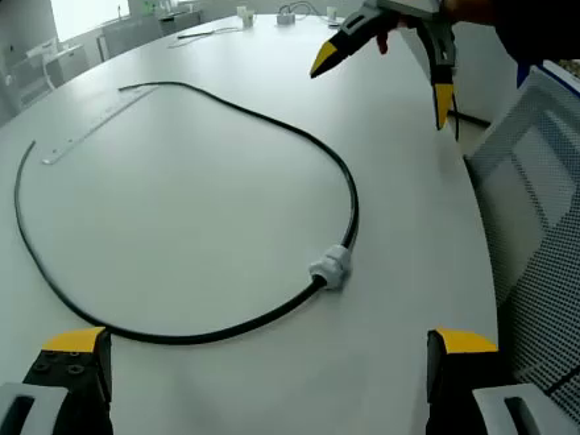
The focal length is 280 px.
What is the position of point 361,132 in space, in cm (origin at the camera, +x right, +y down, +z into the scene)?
(9.1, -10.5, 33.0)

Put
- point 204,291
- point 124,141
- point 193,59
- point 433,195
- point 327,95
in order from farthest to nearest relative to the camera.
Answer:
point 193,59 > point 327,95 > point 124,141 > point 433,195 > point 204,291

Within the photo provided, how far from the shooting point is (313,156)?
0.978 feet

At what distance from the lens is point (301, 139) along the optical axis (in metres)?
0.321

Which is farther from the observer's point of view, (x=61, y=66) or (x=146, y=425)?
(x=61, y=66)

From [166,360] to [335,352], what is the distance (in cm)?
11.2

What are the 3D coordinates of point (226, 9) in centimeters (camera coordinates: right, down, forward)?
(-55.3, -191.8, 200.5)

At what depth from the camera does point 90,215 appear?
245 millimetres

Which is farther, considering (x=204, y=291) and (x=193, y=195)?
(x=193, y=195)

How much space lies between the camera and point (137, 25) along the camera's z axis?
6.997 ft

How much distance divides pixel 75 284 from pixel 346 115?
37.6 centimetres

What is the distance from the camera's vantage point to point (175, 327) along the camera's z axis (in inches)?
6.81

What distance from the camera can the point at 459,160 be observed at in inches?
11.65

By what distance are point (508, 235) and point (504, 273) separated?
0.139 feet

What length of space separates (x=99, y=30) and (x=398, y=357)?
3.743 metres

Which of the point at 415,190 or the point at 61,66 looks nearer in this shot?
the point at 415,190

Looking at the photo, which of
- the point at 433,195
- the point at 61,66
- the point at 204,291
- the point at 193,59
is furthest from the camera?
the point at 61,66

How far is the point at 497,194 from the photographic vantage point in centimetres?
25.5

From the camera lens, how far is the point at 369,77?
1.539ft

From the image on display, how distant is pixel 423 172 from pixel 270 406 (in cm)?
26.5

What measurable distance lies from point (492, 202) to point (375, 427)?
10.35 inches

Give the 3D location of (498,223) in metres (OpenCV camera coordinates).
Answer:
(0.222, 0.008, 0.235)

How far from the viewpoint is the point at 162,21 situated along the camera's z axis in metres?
2.086
